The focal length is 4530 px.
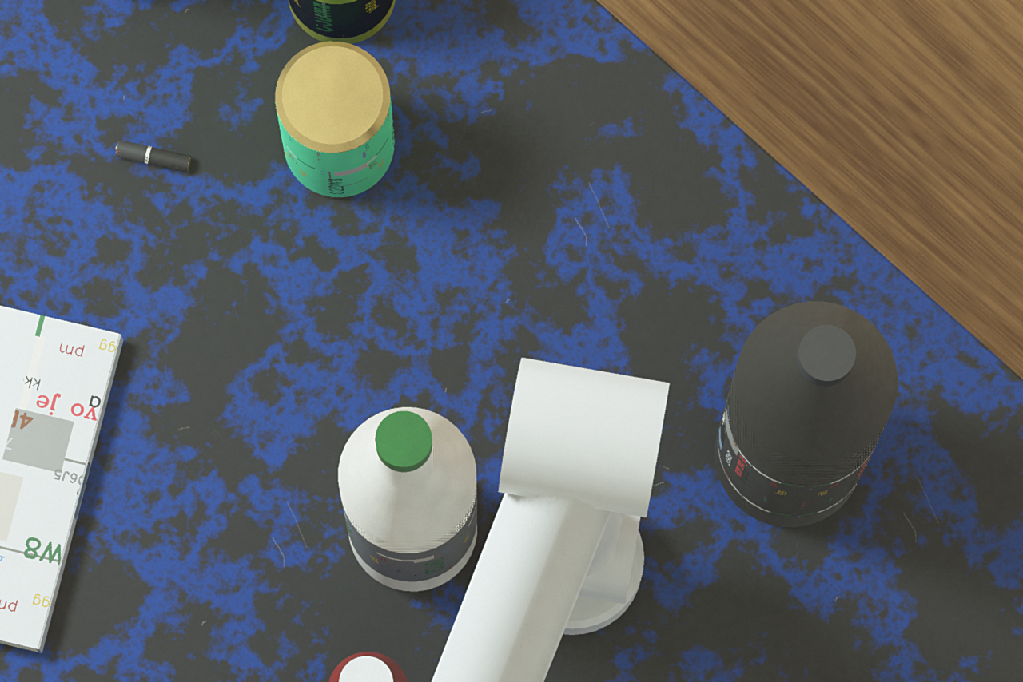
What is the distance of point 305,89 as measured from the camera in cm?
259.8

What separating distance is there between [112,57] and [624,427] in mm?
764

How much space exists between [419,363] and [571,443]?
0.645 metres

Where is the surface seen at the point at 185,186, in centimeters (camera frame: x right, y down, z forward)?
(-19.5, -9.2, 271.2)

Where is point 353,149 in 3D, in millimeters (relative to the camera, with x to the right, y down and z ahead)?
(-90, -110, 2598)

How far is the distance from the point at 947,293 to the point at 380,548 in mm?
1195

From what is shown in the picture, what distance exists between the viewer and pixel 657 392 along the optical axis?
206.6 cm

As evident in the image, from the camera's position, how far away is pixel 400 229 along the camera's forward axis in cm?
270.7

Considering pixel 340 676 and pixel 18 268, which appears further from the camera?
pixel 18 268

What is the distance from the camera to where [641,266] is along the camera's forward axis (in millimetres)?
2704

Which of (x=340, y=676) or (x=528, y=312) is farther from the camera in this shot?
(x=528, y=312)

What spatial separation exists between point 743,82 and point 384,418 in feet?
4.366

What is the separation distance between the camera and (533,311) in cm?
269.8

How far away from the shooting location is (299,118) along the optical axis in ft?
8.512

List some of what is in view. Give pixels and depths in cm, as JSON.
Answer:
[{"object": "bottle", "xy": [409, 498], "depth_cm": 244.5}, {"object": "can", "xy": [336, 118], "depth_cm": 259.5}]

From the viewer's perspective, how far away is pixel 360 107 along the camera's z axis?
8.517 ft

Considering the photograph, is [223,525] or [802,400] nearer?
[802,400]

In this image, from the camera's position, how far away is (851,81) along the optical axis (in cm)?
366.2
